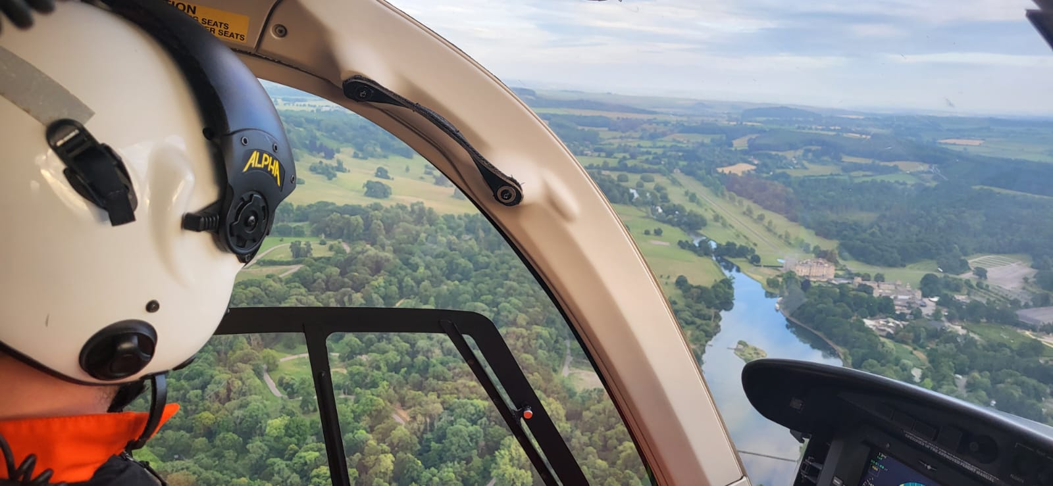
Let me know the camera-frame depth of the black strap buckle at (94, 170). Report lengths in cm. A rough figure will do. 49 cm from the camera.
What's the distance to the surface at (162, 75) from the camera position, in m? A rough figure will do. Around 0.53 m.
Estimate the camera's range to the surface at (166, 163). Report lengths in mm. 525 mm or so.
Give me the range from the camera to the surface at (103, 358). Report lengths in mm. Roughly 512 mm.
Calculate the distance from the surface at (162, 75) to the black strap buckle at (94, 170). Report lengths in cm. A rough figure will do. Best guess: 9 cm.
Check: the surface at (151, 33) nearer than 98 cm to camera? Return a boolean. true
